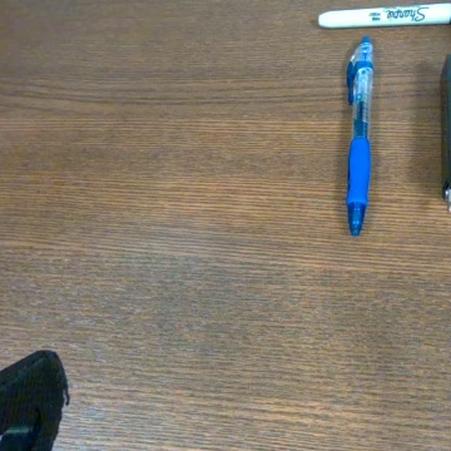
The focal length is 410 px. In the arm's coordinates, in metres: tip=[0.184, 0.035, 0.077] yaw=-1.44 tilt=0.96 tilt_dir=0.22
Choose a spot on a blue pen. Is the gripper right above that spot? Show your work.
Blue pen: pixel (360, 68)
Where the gripper would land: (291, 405)
Error right in the picture ≈ 0.046 m
Error up in the picture ≈ 0.191 m
Picture right, in the arm's axes = (cos(yaw), sin(yaw)) = (cos(-1.44), sin(-1.44)) = (0.130, -0.991)
Picture up, in the arm's axes = (-sin(yaw), cos(yaw)) = (0.991, 0.130)
Move = error right × picture right + error up × picture up = 0.046 × (0.130, -0.991) + 0.191 × (0.991, 0.130) = (0.195, -0.021) m
Target = tip + move = (0.184, 0.035) + (0.195, -0.021) = (0.379, 0.014) m
Length of the move = √(0.195² + (-0.021)²) = 0.196 m
Lined up (within 0.02 m)? 0.196 ≥ 0.02, so no
